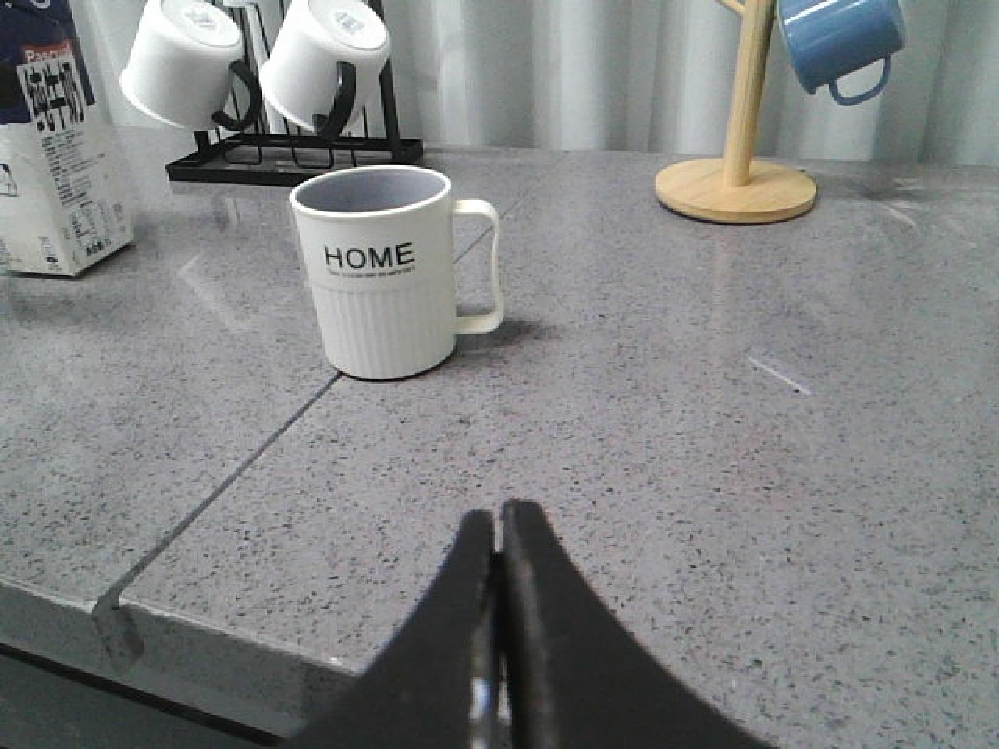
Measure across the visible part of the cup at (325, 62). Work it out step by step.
Actual size ~ 8.7 cm
Edges: (276, 39), (376, 86)
Size in the image = sqrt((376 - 276)**2 + (86 - 39)**2) = 110 px
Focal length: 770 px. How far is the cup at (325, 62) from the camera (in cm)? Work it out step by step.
Depth = focal length * actual size / size in the image = 770 * 8.7 / 110 = 60.9 cm
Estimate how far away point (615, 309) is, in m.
0.479
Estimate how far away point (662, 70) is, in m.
0.749
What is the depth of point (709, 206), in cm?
59.2
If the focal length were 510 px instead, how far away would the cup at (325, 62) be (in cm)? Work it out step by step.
Depth = focal length * actual size / size in the image = 510 * 8.7 / 110 = 40.3 cm
